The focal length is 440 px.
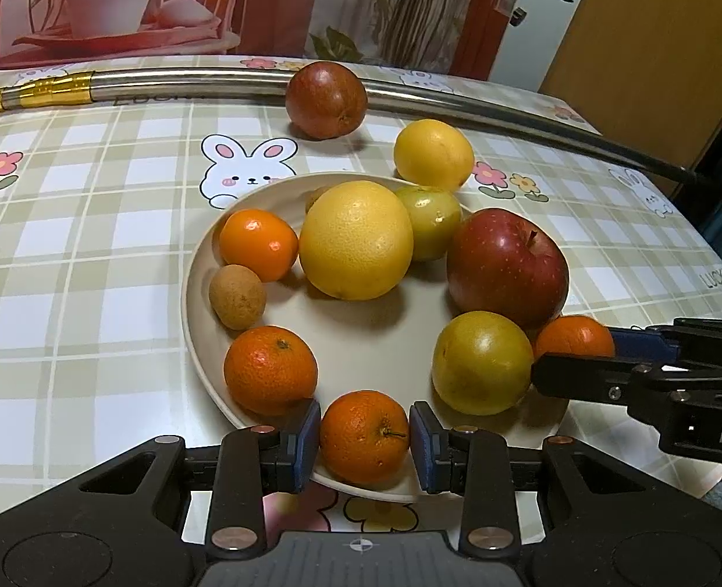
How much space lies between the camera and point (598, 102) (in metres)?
0.604

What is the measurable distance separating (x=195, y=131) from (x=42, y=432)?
24.8cm

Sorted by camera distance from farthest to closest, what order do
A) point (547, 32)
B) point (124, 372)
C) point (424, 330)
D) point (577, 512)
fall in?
point (547, 32) → point (424, 330) → point (124, 372) → point (577, 512)

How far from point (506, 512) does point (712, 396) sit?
100mm

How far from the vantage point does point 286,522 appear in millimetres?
148

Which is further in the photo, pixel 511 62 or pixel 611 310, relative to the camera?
pixel 511 62

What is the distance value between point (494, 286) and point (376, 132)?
22.3 centimetres

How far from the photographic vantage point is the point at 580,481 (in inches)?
2.82

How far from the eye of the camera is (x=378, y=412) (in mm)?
144

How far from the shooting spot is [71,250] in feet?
0.676

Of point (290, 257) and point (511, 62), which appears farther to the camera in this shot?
point (511, 62)

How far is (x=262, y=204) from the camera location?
0.232 m

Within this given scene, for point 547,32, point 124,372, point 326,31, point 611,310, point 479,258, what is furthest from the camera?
point 547,32

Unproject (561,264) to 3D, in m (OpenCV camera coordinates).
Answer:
(0.102, -0.015, 0.204)

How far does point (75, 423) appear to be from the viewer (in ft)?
0.490

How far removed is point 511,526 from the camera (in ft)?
0.200

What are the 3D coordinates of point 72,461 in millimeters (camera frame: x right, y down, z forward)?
(-118, 67, 139)

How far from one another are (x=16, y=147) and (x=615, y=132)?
2.638 feet

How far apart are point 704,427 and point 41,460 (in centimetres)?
24.5

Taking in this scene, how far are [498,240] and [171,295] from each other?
0.535 feet

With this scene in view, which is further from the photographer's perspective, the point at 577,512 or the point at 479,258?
the point at 479,258

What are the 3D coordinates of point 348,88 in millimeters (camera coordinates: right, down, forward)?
(-9, -156, 305)

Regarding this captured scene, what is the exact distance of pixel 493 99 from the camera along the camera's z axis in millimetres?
517
